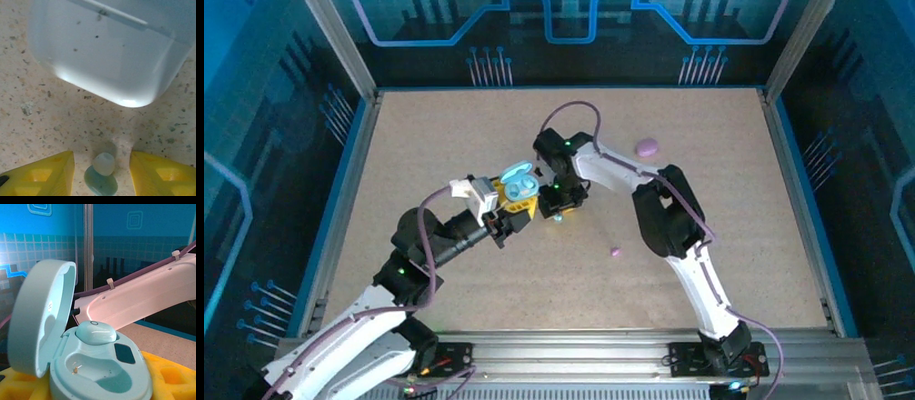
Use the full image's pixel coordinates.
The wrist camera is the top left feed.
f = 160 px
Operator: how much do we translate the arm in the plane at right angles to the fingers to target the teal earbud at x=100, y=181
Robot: Left by 0.2 centimeters; down by 0.9 centimeters.
